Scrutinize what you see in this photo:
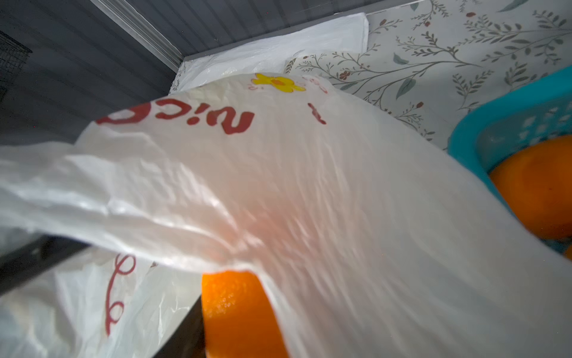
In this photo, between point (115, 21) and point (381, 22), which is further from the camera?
point (115, 21)

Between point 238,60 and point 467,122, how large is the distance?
15.97 inches

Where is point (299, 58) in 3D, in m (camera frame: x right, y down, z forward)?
(0.041, -0.202, 0.372)

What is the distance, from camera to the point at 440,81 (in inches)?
9.59

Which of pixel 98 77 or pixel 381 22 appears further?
pixel 98 77

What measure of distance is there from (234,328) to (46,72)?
0.715 metres

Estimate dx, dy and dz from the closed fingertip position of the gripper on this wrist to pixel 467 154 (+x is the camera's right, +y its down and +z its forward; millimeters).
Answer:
(121, -63, 32)

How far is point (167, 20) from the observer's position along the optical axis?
1.837 ft

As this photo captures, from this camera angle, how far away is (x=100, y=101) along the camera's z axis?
0.551 m

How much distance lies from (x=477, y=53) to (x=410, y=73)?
0.065 m

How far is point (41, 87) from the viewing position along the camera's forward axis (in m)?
0.462

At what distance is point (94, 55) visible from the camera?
0.531 meters

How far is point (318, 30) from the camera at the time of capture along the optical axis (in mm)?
324

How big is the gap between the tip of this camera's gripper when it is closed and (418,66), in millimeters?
309

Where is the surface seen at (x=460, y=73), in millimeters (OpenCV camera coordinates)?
(217, -113, 236)

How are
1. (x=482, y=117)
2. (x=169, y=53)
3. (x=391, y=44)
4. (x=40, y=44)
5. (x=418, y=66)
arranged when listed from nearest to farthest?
(x=482, y=117), (x=418, y=66), (x=391, y=44), (x=40, y=44), (x=169, y=53)

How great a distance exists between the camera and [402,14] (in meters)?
0.295

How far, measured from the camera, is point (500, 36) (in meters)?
0.227

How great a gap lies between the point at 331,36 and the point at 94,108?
625mm

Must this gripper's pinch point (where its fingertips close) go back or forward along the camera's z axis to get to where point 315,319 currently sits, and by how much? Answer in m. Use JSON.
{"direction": "back", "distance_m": 0.030}

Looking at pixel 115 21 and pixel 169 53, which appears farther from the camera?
pixel 169 53

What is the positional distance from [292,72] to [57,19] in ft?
1.898

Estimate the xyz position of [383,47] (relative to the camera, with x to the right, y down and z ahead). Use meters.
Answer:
(0.157, -0.176, 0.295)

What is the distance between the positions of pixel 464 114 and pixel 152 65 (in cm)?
78.7

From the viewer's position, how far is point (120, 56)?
0.574m

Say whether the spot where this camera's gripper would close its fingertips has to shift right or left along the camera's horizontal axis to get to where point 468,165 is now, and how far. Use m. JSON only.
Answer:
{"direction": "right", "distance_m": 0.120}

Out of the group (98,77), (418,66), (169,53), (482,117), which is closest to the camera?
(482,117)
